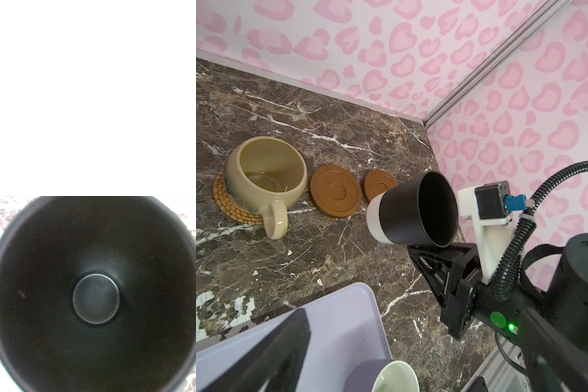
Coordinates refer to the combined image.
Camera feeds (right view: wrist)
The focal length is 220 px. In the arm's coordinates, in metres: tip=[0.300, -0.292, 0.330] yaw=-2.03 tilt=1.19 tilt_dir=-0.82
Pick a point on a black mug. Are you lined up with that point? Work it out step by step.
Black mug: at (414, 211)
Going straight down, the gripper lands at: (251, 345)
Error right in the picture ≈ 0.072 m
Error up in the picture ≈ 0.110 m
Picture right, in the arm's axes = (cos(yaw), sin(yaw)) = (cos(-2.03), sin(-2.03)) = (-0.443, -0.896)
Picture up, in the arm's axes = (-sin(yaw), cos(yaw)) = (0.896, -0.443)
Move = error right · picture right + error up · picture up = 0.072 · (-0.443, -0.896) + 0.110 · (0.896, -0.443) = (0.067, -0.113) m
New position = tip + move = (0.300, -0.292) + (0.067, -0.113) = (0.367, -0.405) m
Length of the move = √(0.067² + (-0.113)²) = 0.131 m
Lined up (within 0.02 m)? 0.131 ≥ 0.02, so no
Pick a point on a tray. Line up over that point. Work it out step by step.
Tray: at (344, 326)
Going straight down, the gripper lands at: (251, 345)
Error right in the picture ≈ 0.126 m
Error up in the picture ≈ 0.027 m
Picture right, in the arm's axes = (cos(yaw), sin(yaw)) = (cos(-2.03), sin(-2.03)) = (-0.443, -0.896)
Picture up, in the arm's axes = (-sin(yaw), cos(yaw)) = (0.896, -0.443)
Move = error right · picture right + error up · picture up = 0.126 · (-0.443, -0.896) + 0.027 · (0.896, -0.443) = (-0.032, -0.125) m
New position = tip + move = (0.300, -0.292) + (-0.032, -0.125) = (0.268, -0.417) m
Length of the move = √((-0.032)² + (-0.125)²) = 0.129 m
Lined up already (within 0.02 m)? 0.129 ≥ 0.02, so no
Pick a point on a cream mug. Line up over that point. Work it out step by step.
Cream mug: at (266, 173)
Going straight down, the gripper lands at: (251, 345)
Error right in the picture ≈ -0.061 m (measured in the arm's xy plane; from this camera angle, the point appears right of the landing spot)
Error up in the picture ≈ 0.229 m
Picture right, in the arm's axes = (cos(yaw), sin(yaw)) = (cos(-2.03), sin(-2.03)) = (-0.443, -0.896)
Picture up, in the arm's axes = (-sin(yaw), cos(yaw)) = (0.896, -0.443)
Move = error right · picture right + error up · picture up = -0.061 · (-0.443, -0.896) + 0.229 · (0.896, -0.443) = (0.232, -0.047) m
New position = tip + move = (0.300, -0.292) + (0.232, -0.047) = (0.532, -0.339) m
Length of the move = √(0.232² + (-0.047)²) = 0.237 m
Lined up already (within 0.02 m)? 0.237 ≥ 0.02, so no
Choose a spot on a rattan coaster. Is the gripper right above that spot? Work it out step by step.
Rattan coaster: at (225, 203)
Going straight down, the gripper lands at: (251, 345)
Error right in the picture ≈ -0.092 m
Error up in the picture ≈ 0.166 m
Picture right, in the arm's axes = (cos(yaw), sin(yaw)) = (cos(-2.03), sin(-2.03)) = (-0.443, -0.896)
Picture up, in the arm's axes = (-sin(yaw), cos(yaw)) = (0.896, -0.443)
Move = error right · picture right + error up · picture up = -0.092 · (-0.443, -0.896) + 0.166 · (0.896, -0.443) = (0.189, 0.009) m
New position = tip + move = (0.300, -0.292) + (0.189, 0.009) = (0.489, -0.283) m
Length of the move = √(0.189² + 0.009²) = 0.189 m
Lined up (within 0.02 m)? 0.189 ≥ 0.02, so no
